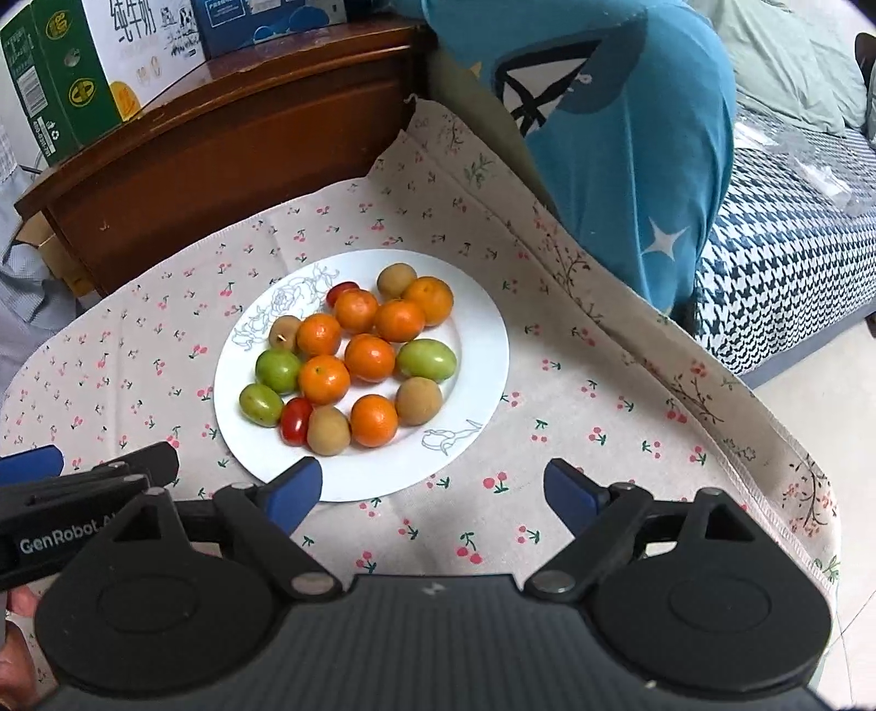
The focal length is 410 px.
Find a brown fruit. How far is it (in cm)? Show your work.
Location: (327, 428)
Edges: (329, 406), (329, 455)
Size in the image = 455 - 406 = 49 px
Physical size ≈ 2.8 cm
Distance from the camera = focal length × physical size / size in the image = 410 × 2.8 / 49 = 23.4 cm
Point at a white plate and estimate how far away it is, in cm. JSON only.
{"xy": [357, 475], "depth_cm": 21.9}
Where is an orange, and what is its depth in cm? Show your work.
Location: (372, 415)
Edges: (369, 394), (378, 446)
Size in the image = √((378 - 369)² + (446 - 394)²) = 53 px
Physical size ≈ 2.9 cm
Distance from the camera = focal length × physical size / size in the image = 410 × 2.9 / 53 = 22.4 cm
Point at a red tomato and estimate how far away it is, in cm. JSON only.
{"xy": [296, 411], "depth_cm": 23.4}
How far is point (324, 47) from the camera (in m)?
0.28
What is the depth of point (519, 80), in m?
0.20
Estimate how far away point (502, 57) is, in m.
0.21
